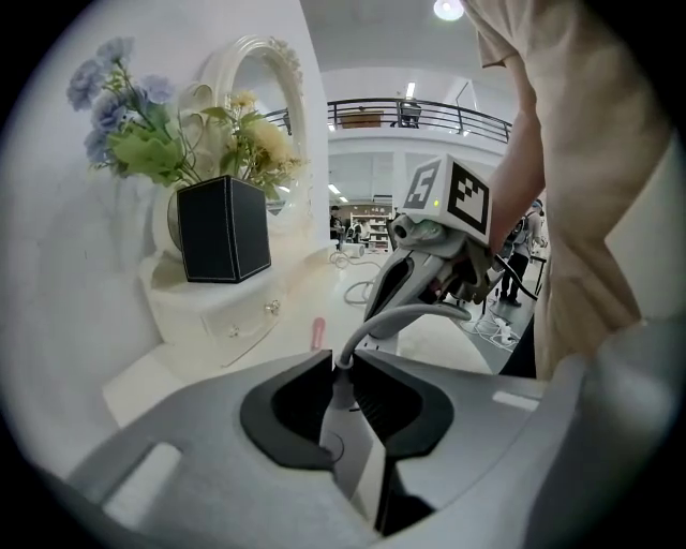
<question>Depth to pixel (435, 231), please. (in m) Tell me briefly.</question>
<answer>Estimated at 0.139 meters.</answer>
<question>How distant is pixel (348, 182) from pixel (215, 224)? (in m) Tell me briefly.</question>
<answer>Best guess: 4.251 meters.</answer>
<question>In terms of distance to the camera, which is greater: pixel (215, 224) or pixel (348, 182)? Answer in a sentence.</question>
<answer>Pixel (348, 182) lies farther out.</answer>
